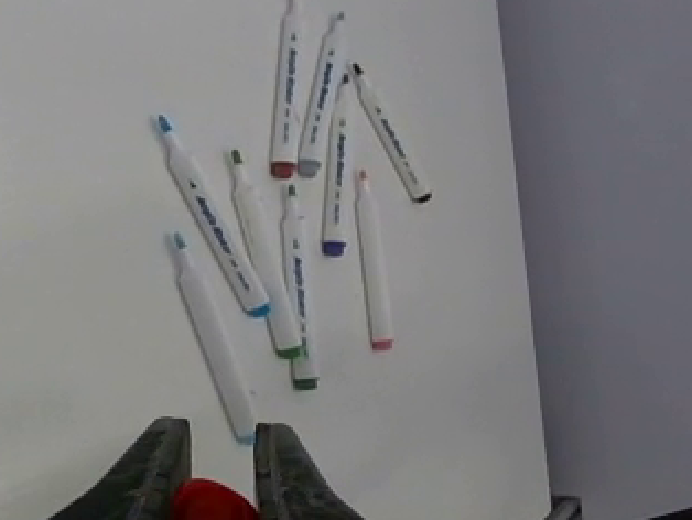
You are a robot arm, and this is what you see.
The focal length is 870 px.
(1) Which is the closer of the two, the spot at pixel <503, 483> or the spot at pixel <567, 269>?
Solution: The spot at pixel <503, 483>.
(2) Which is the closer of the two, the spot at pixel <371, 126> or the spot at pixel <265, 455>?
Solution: The spot at pixel <265, 455>.
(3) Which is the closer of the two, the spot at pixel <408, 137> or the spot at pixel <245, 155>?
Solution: The spot at pixel <245, 155>.
